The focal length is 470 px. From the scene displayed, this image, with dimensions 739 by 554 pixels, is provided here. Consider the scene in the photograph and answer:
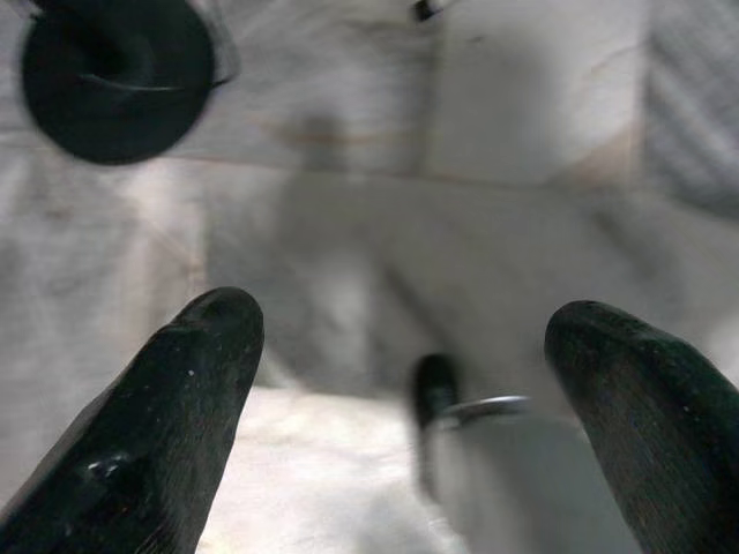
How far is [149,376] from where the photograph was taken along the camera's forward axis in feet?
0.21

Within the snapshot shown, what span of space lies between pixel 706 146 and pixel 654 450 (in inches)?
30.14

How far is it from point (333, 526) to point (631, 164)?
651 millimetres

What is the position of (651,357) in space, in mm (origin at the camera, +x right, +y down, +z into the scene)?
(41, 13, 71)

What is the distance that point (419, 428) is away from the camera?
625 millimetres

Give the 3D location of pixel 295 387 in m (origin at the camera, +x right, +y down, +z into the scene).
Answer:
(-0.112, 0.157, 0.638)

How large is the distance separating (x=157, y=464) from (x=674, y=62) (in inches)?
32.53

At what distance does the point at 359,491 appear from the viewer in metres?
0.62

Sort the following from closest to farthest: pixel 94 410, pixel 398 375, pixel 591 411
pixel 94 410, pixel 591 411, pixel 398 375

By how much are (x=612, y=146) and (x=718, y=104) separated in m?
0.15

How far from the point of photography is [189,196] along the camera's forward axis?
2.180ft

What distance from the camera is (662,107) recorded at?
0.67 meters

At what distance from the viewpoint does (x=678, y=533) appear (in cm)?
6.2

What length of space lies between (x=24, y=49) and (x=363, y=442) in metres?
0.76

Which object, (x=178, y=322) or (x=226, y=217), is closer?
(x=178, y=322)

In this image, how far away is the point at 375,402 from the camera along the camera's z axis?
2.082 feet

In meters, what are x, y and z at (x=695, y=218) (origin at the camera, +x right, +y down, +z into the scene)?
(0.460, -0.076, 0.683)

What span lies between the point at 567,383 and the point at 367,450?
57.9 centimetres

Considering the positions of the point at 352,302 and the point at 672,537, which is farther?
the point at 352,302

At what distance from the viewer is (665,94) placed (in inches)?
26.43

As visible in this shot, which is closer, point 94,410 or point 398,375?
point 94,410

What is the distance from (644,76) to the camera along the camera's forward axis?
0.67 m

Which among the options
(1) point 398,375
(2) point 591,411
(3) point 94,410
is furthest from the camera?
(1) point 398,375
